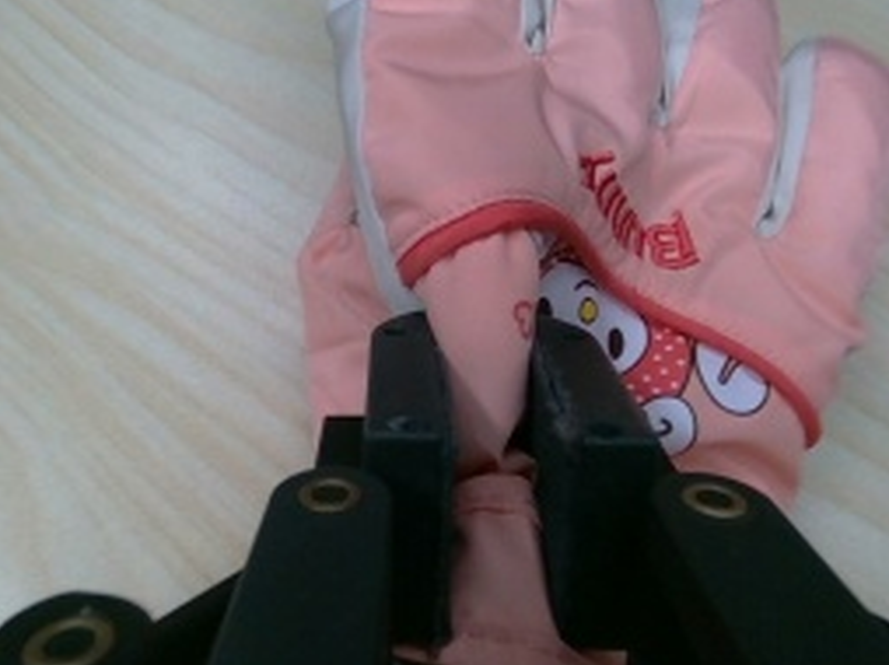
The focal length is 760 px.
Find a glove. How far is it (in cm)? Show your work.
Position in the image: (610, 169)
Opposite edges: (302, 290), (844, 351)
Apparent span = √((844 - 302)² + (351 - 290)²) = 545 px
True span ≈ 8.0 cm
Distance from the camera = focal length × true span / apparent span = 760 × 8.0 / 545 = 11.2 cm
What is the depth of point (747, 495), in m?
0.07
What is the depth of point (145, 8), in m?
0.18
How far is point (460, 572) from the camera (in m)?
0.08
